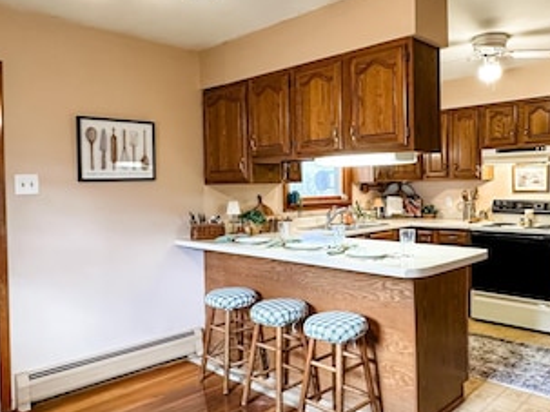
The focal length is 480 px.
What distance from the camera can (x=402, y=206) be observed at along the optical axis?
5548 millimetres

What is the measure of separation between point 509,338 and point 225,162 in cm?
278

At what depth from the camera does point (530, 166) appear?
15.4ft

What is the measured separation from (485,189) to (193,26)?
3515 millimetres

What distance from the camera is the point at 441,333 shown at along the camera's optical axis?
2642mm

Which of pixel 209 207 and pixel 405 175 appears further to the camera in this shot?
pixel 405 175

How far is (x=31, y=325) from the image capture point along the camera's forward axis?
321 centimetres

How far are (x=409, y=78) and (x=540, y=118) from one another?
7.82ft

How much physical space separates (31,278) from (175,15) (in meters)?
1.88

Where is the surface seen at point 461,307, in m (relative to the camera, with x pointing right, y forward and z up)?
(1.14, 2.81, -0.61)

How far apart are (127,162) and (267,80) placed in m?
1.16

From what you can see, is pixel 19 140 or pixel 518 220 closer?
pixel 19 140

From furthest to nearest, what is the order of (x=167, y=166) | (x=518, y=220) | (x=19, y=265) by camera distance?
(x=518, y=220), (x=167, y=166), (x=19, y=265)

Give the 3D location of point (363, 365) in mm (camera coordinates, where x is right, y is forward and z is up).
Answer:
(494, 2573, -853)

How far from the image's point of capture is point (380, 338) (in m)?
2.65

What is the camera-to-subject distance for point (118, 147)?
353 cm

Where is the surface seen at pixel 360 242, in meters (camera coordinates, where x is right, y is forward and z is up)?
(0.61, 3.31, -0.25)

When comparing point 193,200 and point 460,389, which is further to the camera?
point 193,200

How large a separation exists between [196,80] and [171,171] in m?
0.80

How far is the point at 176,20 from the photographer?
324cm

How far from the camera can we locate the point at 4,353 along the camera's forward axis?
3.10 m

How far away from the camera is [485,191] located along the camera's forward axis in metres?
5.07

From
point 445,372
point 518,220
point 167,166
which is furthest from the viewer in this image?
point 518,220
